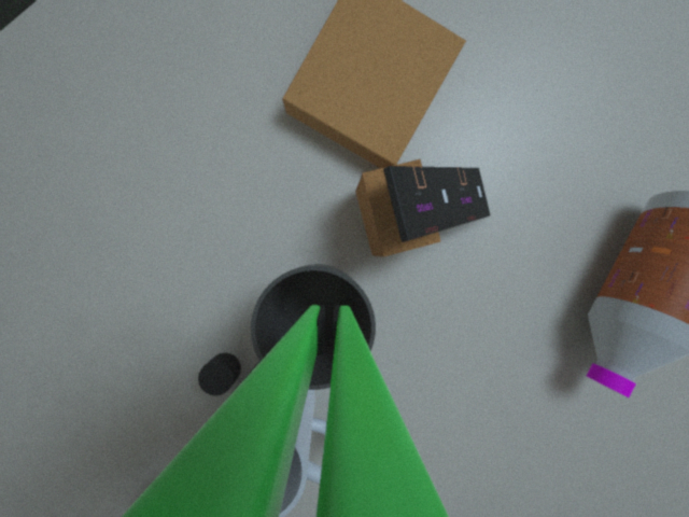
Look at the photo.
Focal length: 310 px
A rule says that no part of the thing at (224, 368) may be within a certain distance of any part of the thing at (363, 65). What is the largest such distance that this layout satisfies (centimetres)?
21.4 centimeters.

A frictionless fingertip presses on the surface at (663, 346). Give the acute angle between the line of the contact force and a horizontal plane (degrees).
57°.

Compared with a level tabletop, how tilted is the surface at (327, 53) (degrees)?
0°.

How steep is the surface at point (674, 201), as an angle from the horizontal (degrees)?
74°.

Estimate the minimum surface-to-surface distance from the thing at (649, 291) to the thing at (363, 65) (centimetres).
21.0 centimeters.

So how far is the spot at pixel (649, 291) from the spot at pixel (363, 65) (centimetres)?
28.9 centimeters.

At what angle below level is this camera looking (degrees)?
87°.

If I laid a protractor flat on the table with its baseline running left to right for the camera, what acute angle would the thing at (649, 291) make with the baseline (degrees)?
62°.

